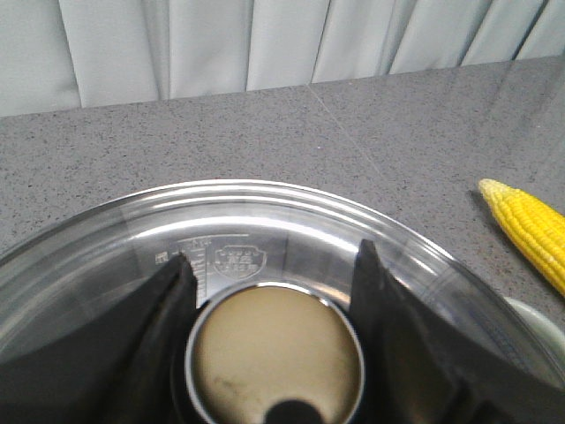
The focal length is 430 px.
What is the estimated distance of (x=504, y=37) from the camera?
0.674 metres

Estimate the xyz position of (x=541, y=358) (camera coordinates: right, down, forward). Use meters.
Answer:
(0.099, 0.064, 0.167)

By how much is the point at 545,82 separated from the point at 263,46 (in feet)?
1.521

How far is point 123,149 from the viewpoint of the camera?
1.431 feet

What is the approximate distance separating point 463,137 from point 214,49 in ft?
1.044

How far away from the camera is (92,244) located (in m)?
0.191

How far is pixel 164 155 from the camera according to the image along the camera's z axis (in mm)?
439

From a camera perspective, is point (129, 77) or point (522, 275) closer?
point (522, 275)

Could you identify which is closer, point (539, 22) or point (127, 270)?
point (127, 270)

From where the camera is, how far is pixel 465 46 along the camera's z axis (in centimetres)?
65.6

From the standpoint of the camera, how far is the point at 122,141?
17.51 inches

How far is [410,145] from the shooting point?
51.0cm

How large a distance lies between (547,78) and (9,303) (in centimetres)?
78.0

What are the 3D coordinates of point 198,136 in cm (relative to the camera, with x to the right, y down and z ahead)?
(-9.2, -6.0, 46.8)

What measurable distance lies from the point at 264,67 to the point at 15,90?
270 mm

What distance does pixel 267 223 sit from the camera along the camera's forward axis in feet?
0.724

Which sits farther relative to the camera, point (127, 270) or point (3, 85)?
point (3, 85)

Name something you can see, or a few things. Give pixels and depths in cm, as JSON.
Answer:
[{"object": "round beige knob", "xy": [275, 354], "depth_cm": 9.5}]
